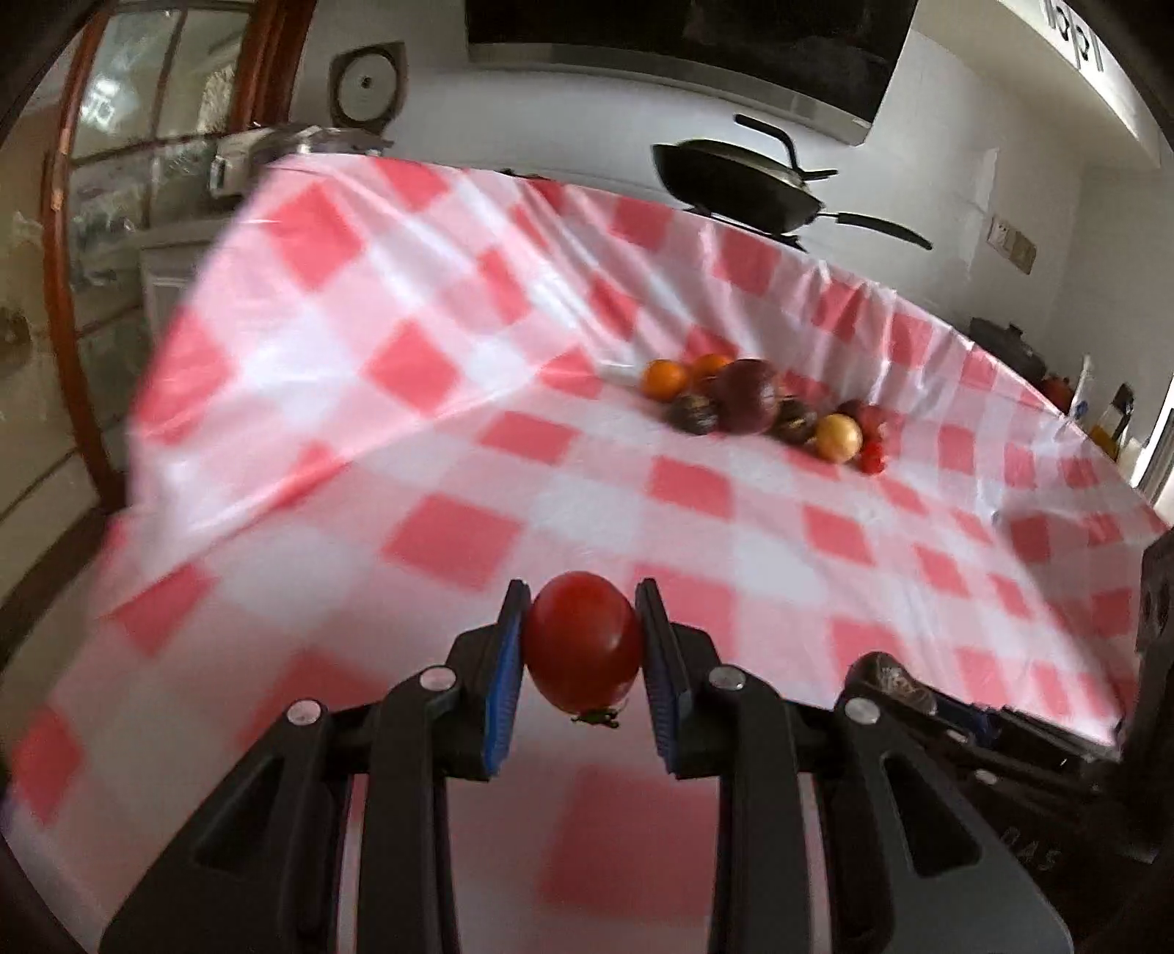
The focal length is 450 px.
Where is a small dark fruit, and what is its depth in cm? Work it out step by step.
Location: (695, 415)
Opposite edges: (670, 405), (717, 421)
Size in the image = √((717 − 670)² + (421 − 405)²) = 50 px
Physical size ≈ 4.1 cm
Distance = focal length × physical size / size in the image = 450 × 4.1 / 50 = 36.9 cm
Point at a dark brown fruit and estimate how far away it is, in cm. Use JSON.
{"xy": [743, 385], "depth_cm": 35.1}
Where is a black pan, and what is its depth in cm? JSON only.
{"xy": [727, 180], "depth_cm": 54.1}
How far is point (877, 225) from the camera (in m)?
0.543
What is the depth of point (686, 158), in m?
0.542
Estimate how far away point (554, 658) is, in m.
0.100
